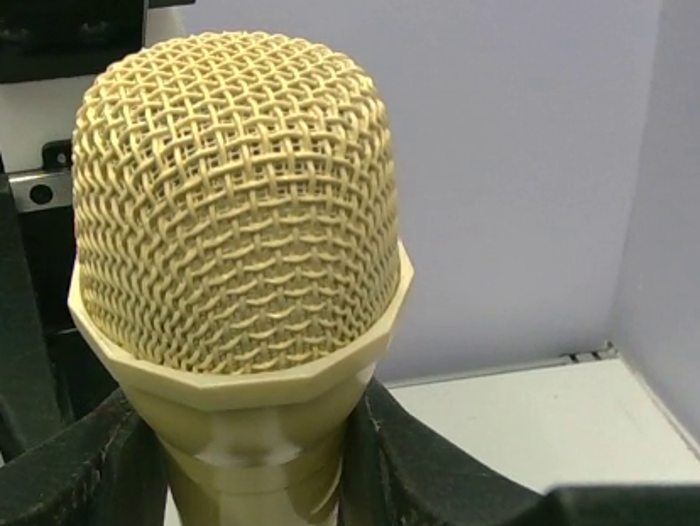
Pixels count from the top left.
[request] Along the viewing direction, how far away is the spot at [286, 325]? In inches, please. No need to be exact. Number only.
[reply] 3
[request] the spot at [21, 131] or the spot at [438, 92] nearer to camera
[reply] spot at [21, 131]
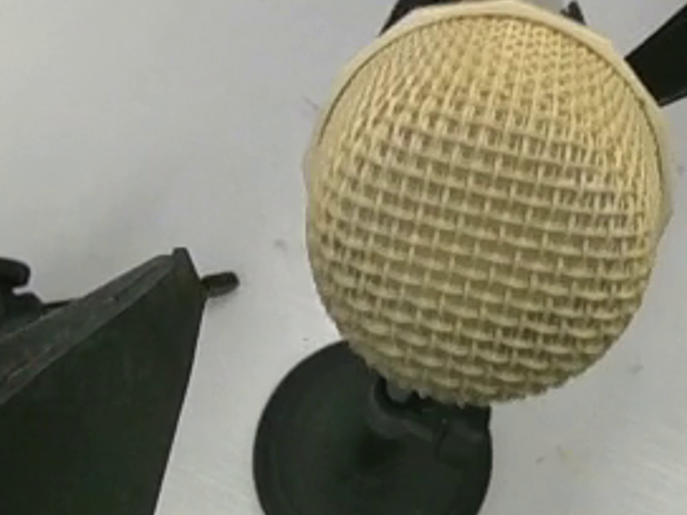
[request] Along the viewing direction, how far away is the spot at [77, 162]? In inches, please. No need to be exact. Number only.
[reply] 22
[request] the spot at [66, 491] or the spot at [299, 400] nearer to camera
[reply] spot at [66, 491]
